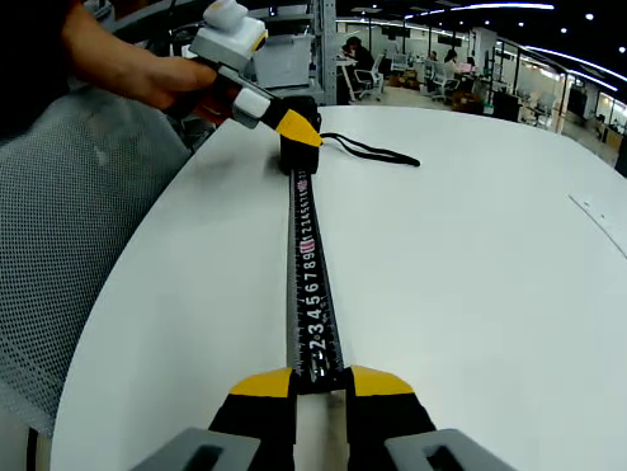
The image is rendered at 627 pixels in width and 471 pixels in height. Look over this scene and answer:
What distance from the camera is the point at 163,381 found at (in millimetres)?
122

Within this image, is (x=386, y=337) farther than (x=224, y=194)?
No

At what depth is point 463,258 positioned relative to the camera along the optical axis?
18.7cm

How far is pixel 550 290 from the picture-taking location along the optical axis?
150 mm

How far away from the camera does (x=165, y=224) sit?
0.247m

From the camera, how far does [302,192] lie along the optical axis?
257 mm

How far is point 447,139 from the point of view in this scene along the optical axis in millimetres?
412

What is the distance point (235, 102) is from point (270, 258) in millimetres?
163

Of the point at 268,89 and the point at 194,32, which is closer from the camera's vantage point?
the point at 194,32

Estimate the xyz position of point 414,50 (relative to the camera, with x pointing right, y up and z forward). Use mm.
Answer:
(2226, 4233, 4717)

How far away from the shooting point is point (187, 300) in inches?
6.73

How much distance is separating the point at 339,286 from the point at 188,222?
16.4 centimetres

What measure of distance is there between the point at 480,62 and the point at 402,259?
6518 millimetres

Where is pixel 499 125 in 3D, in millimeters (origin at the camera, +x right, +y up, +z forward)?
(495, 303, 551)

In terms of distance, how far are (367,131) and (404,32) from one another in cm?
638.9

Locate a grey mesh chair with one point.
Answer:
(29, 258)

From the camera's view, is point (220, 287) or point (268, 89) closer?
point (220, 287)

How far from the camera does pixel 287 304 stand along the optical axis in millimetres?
166
